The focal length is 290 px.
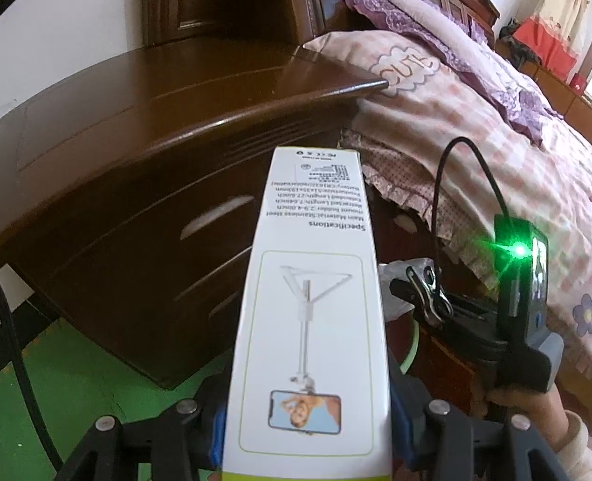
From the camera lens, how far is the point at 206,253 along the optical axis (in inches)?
12.82

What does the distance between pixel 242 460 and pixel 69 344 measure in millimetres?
733

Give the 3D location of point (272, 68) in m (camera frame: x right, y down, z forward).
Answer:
(-0.028, -0.199, 0.287)

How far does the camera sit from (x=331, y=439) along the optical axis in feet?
0.231

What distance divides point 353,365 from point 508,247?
0.155 metres

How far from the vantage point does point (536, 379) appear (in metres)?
0.126

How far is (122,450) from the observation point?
5.6 cm

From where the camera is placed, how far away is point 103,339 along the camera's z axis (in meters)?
0.258

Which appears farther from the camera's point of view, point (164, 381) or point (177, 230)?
point (164, 381)

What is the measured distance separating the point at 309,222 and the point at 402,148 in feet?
0.888

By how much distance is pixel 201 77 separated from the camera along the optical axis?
251 mm

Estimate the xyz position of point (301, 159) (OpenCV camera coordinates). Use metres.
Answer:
(0.003, -0.050, 0.170)

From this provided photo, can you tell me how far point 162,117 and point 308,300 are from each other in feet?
0.589

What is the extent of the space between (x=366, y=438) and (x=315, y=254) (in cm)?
7.4

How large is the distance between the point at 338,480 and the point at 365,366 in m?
0.039

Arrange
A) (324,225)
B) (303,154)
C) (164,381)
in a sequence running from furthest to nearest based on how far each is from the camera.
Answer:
(164,381)
(303,154)
(324,225)

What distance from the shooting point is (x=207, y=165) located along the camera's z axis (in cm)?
24.0

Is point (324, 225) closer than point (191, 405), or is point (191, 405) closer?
point (191, 405)

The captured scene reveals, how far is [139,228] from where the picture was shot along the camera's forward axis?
223 mm

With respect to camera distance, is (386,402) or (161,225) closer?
(386,402)

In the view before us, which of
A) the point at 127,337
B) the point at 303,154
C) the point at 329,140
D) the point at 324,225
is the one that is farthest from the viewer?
the point at 329,140

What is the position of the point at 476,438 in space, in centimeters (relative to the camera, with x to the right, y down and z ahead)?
(5.3, 5.6, 5.6)

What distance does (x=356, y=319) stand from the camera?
0.099 meters
